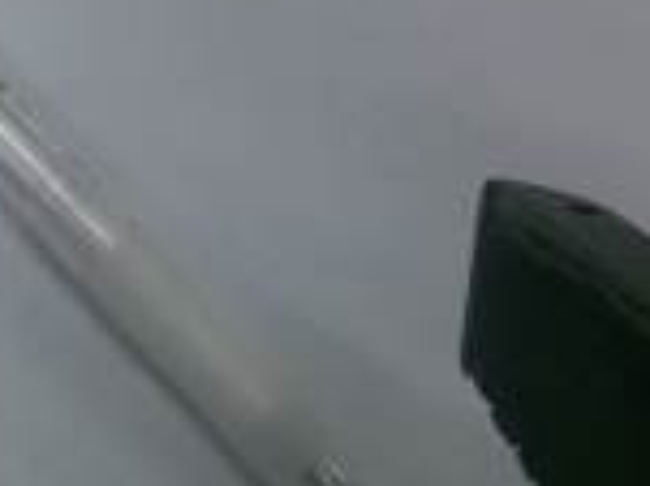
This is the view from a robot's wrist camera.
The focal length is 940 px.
Would you say the spot at (221,273) sits under 10 inches away from the camera?
Answer:
Yes
Please report the distance between the lens and the spot at (561,423).
Answer:
3.6 inches
Of the two, the spot at (139,359) and the spot at (535,389), which one is farther back?
Answer:
The spot at (139,359)
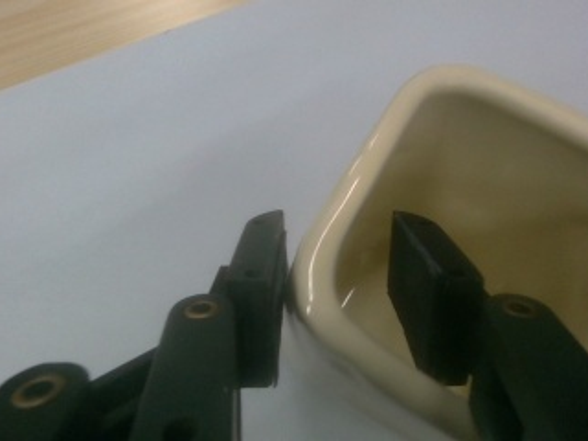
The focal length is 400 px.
Would you say the spot at (574,37) sits under 5.5 inches away from the camera?
Answer:
No
Please report the distance between the lens and the spot at (131,405).
Answer:
2.5 inches
Of the two, the spot at (28,169) and the spot at (482,394), which one is farther back?
Answer:
The spot at (28,169)
